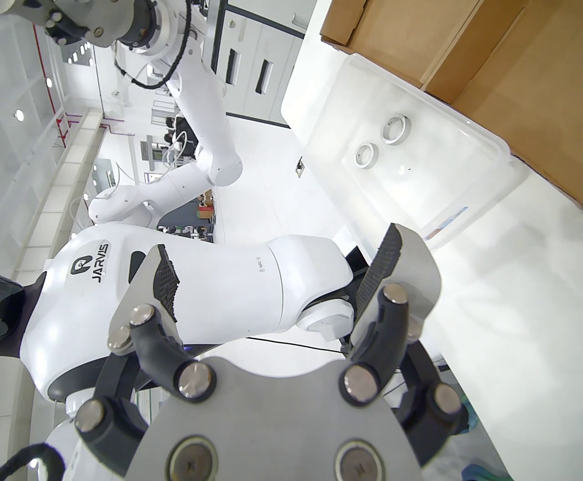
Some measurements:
If I'm looking through this camera, how far away is the surface at (278, 172), in cm? Number only.
Answer: 228.5
Give me the range from the camera to the surface at (160, 21). [cm] Number only.
Answer: 24.8
Tell me the distance from the camera to the surface at (186, 222). [cm] Number only.
Answer: 418.1
How much farther away does the surface at (309, 186) sit than the surface at (498, 332), in cm? Number only.
Answer: 150.2
What's the length of the vector from the surface at (278, 172) to the surface at (263, 249), in cm? Number only.
Answer: 188.4
